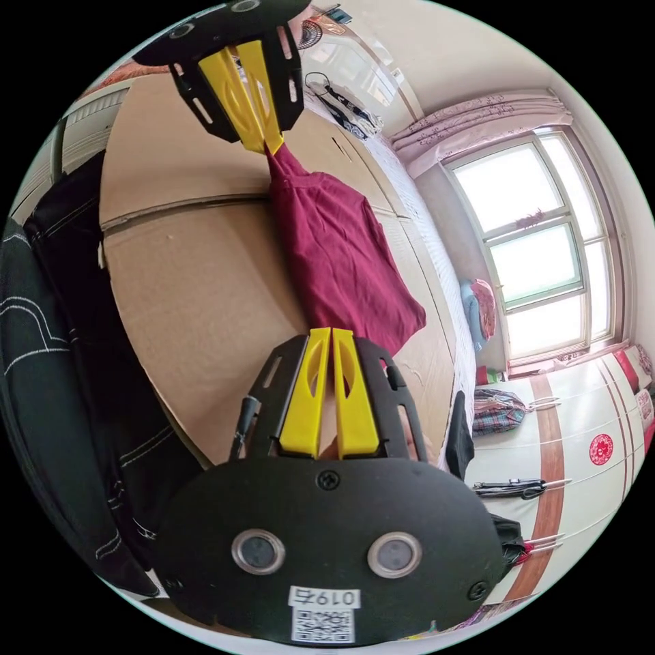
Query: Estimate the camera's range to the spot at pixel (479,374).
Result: 1781 millimeters.
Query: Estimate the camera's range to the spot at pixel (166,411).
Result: 91 millimeters.
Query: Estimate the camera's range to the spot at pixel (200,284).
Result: 123 millimeters.
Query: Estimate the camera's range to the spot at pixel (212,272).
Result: 130 millimeters.
